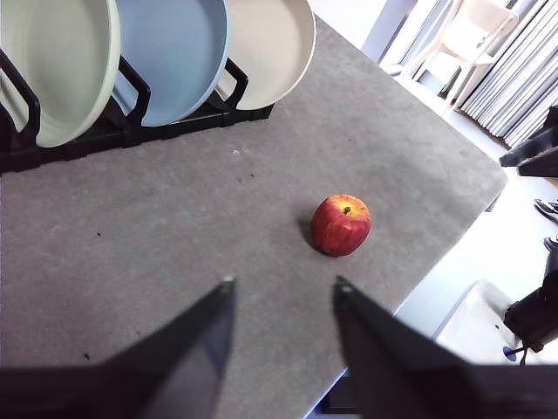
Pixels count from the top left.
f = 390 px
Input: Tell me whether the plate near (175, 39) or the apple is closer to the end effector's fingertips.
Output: apple
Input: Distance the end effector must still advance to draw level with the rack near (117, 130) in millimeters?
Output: 361
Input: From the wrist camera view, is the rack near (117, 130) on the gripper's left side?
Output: yep
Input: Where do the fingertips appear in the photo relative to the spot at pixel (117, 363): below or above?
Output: above
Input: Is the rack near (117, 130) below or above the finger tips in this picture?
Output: above
